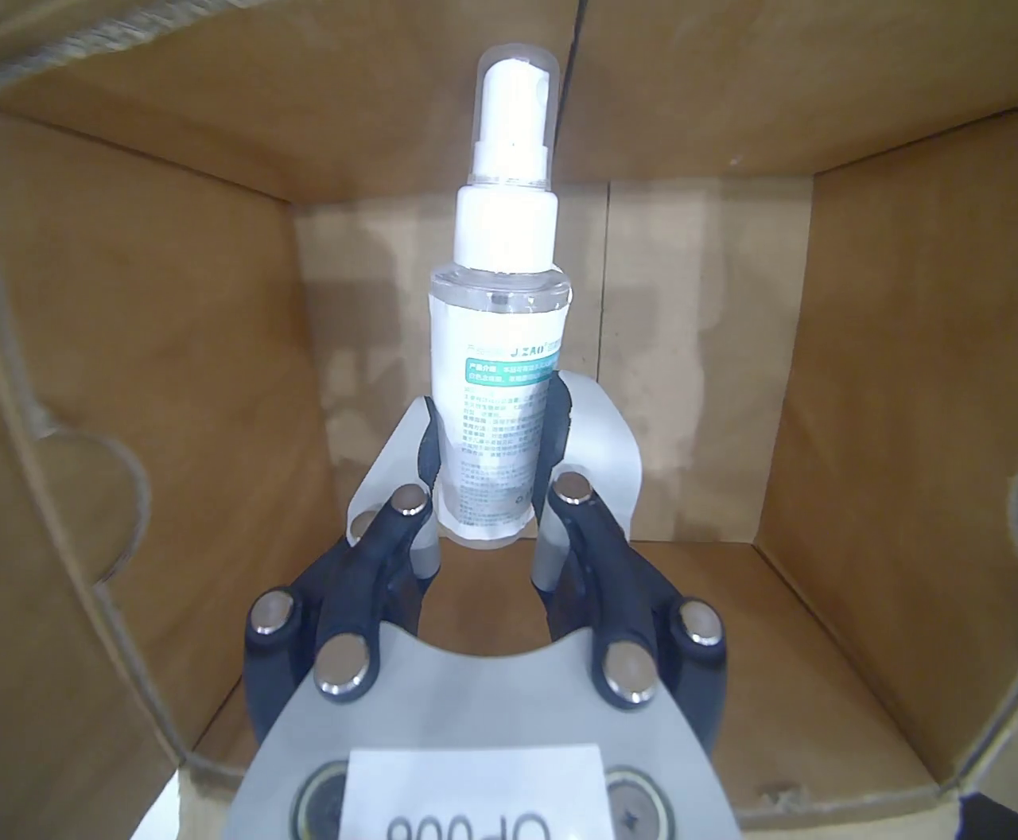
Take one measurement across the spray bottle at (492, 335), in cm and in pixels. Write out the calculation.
Physical size ≈ 14.5 cm
Opposite edges: (456, 539), (543, 50)
Apparent size = √((543 - 456)² + (539 - 50)²) = 497 px
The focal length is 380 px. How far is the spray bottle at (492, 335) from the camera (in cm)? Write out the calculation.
Depth = focal length × physical size / apparent size = 380 × 14.5 / 497 = 11.1 cm
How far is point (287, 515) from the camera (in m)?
0.211
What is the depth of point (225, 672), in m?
0.159
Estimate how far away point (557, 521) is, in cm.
8.4
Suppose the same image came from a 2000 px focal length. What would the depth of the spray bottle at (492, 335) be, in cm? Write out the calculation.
Depth = focal length × physical size / apparent size = 2000 × 14.5 / 497 = 58.4 cm
